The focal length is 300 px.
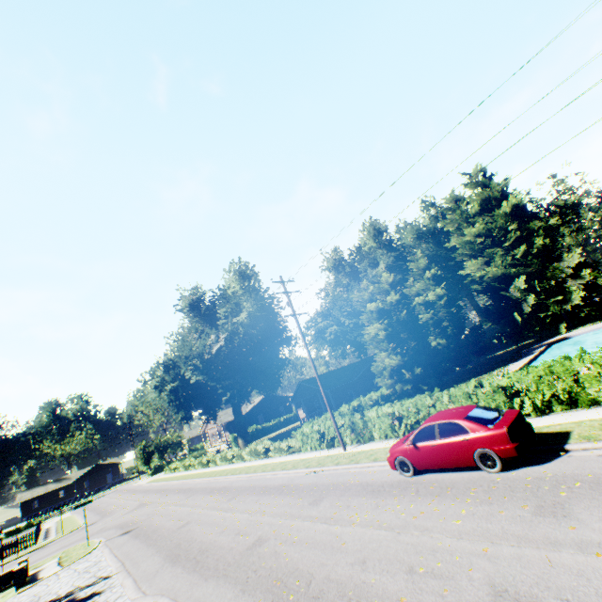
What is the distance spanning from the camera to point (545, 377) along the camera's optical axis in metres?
11.2

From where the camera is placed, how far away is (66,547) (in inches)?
837

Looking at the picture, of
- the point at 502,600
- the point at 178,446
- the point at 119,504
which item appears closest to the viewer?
the point at 502,600

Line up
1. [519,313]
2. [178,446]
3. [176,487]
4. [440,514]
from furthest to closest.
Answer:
1. [178,446]
2. [519,313]
3. [176,487]
4. [440,514]

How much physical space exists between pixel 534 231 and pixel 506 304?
972 centimetres

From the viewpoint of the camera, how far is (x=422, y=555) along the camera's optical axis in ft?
20.7

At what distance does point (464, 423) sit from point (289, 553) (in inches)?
252

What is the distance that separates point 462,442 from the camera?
9.21 meters

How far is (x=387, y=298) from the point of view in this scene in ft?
108

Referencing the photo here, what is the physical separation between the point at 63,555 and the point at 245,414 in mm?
36591

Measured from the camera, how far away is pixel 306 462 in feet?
61.8

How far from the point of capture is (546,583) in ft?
15.1

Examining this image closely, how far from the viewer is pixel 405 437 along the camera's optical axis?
11.4 meters

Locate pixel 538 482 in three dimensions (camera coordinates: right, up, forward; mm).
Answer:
(5822, -4439, 7379)

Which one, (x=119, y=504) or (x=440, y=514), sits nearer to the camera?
(x=440, y=514)

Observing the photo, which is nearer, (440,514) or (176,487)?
(440,514)

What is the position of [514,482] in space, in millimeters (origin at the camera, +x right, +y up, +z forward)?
(5516, -4688, 7793)

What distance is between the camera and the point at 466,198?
137ft

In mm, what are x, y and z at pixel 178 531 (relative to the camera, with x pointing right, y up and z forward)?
(-6012, -11310, 14742)

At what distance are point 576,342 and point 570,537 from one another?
3571cm

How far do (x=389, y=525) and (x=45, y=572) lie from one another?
66.4 feet

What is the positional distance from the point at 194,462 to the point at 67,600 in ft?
106

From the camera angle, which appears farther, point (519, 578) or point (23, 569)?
point (23, 569)
